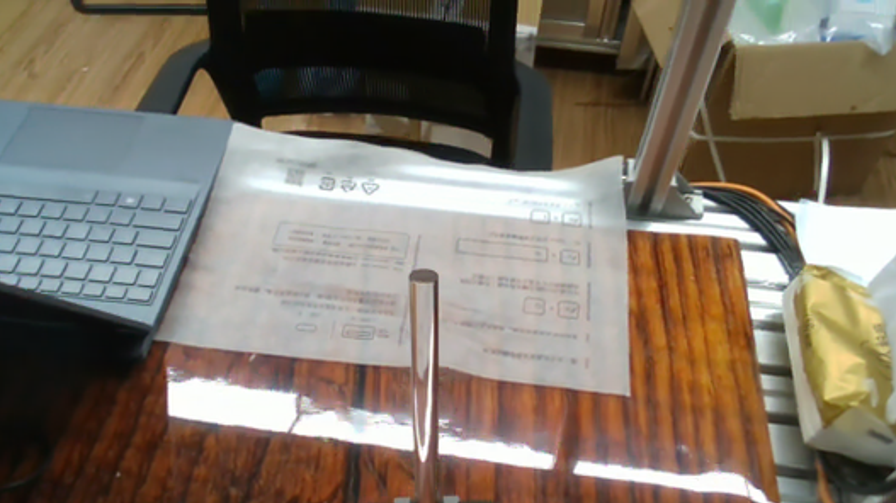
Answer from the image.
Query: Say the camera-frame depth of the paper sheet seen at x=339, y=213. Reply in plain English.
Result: From the viewpoint of this photo, the paper sheet seen at x=339, y=213 is 0.633 m away.
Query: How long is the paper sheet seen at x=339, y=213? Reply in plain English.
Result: The longest visible dimension of the paper sheet seen at x=339, y=213 is 0.339 m.
